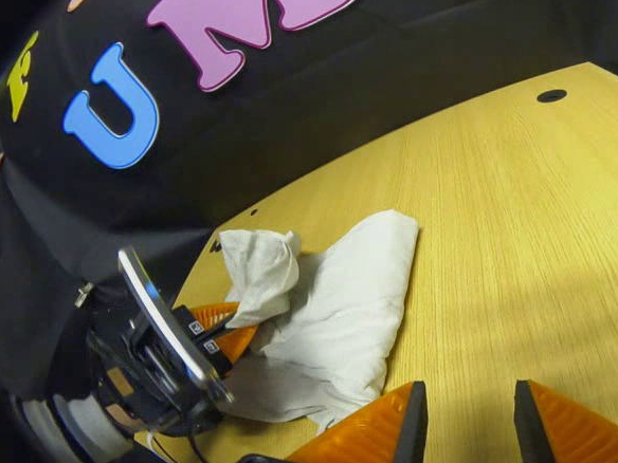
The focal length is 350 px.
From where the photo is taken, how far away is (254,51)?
1.947ft

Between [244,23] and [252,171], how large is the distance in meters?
0.394

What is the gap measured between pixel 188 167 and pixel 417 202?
0.609 metres

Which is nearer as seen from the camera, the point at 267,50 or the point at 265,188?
the point at 267,50

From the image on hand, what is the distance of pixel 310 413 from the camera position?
295mm

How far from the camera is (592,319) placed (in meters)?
0.181

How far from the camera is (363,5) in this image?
0.496 metres

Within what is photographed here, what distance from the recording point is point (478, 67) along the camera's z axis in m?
0.543

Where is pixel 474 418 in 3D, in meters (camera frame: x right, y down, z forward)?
(0.108, 0.162, 0.197)

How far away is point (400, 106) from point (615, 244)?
545 mm

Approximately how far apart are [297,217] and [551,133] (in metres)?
0.490

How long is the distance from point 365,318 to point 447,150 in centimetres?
36.8

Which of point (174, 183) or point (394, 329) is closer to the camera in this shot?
point (394, 329)

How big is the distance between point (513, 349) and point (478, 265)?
0.114 meters

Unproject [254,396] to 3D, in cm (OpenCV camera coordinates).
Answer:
(-8.6, 21.7, 36.8)

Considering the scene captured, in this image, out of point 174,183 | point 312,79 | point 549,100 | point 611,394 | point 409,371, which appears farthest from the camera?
point 174,183

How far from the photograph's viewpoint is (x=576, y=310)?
196 mm

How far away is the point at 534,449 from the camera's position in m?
0.068

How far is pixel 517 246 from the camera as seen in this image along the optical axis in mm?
286

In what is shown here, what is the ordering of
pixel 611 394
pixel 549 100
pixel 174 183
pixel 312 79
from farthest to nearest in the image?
1. pixel 174 183
2. pixel 312 79
3. pixel 549 100
4. pixel 611 394

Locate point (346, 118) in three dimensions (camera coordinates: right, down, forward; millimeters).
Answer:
(64, -269, 688)

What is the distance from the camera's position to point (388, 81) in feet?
1.996

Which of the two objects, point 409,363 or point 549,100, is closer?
point 409,363
